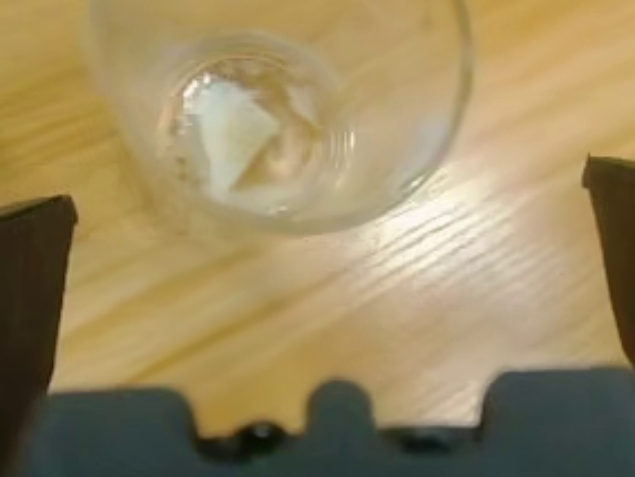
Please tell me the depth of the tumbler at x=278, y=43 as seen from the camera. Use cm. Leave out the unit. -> 20.9
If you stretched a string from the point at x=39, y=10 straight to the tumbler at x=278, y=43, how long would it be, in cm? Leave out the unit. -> 7.1
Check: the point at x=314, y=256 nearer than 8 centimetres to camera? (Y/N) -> N
